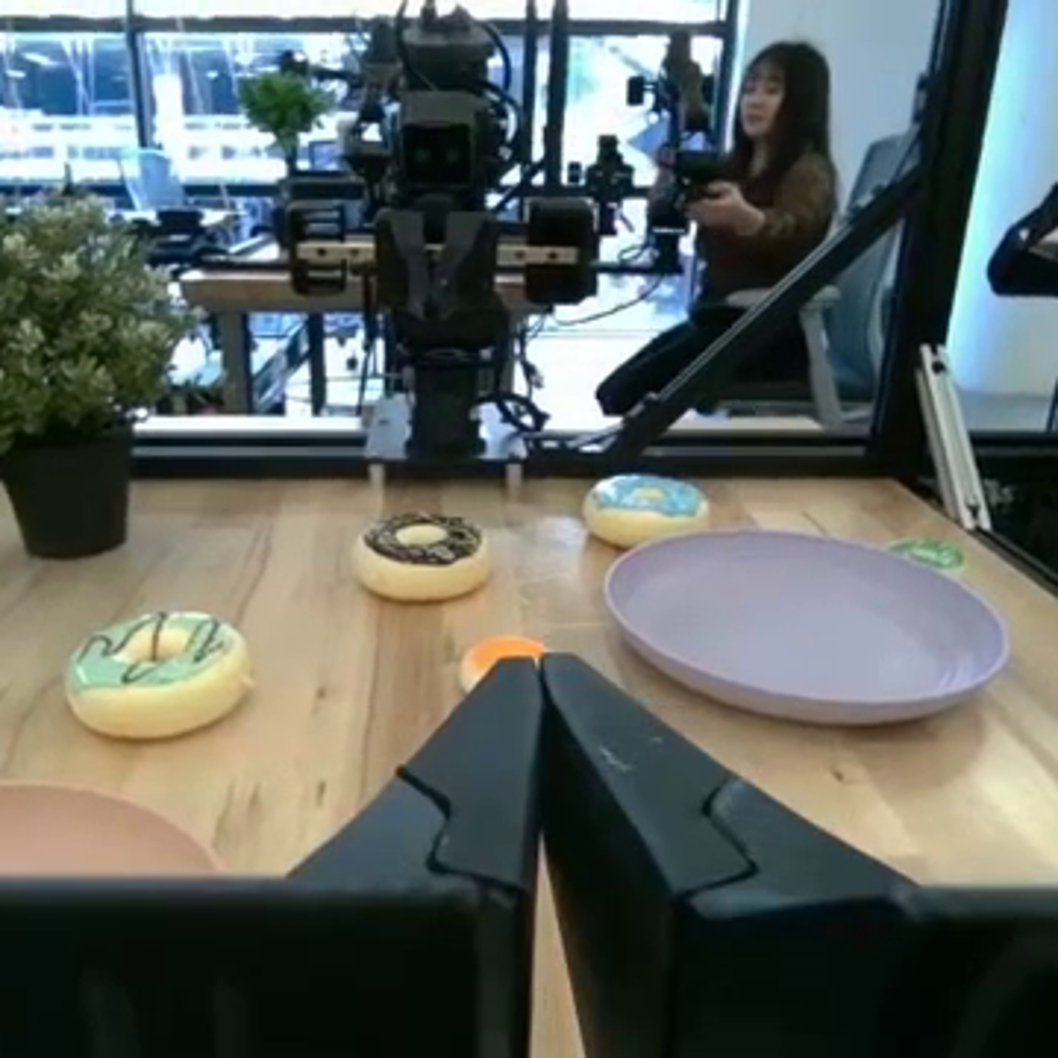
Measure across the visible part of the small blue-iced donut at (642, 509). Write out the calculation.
Real size ≈ 8.0 cm
Edge pixels: (583, 509), (706, 509)
Apparent size = 706 - 583 = 123 px
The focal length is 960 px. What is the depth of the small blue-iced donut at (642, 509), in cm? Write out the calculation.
Distance from the camera = focal length · real size / apparent size = 960 · 8.0 / 123 = 62.4 cm
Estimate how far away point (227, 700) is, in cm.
42.7
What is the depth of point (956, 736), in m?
0.422
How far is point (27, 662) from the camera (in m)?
0.481
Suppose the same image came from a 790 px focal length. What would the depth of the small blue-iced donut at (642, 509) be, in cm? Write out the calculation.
Distance from the camera = focal length · real size / apparent size = 790 · 8.0 / 123 = 51.4 cm
